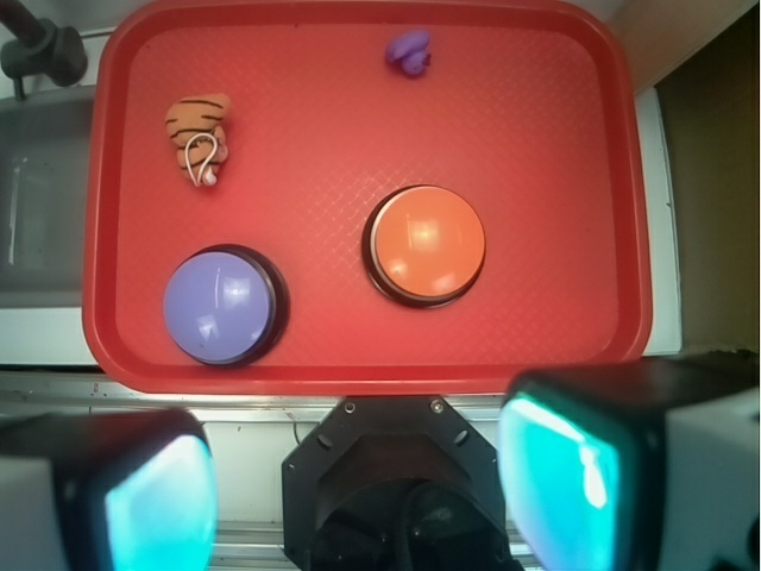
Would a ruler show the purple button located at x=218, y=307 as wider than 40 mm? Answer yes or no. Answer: Yes
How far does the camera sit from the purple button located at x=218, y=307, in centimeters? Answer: 24.6
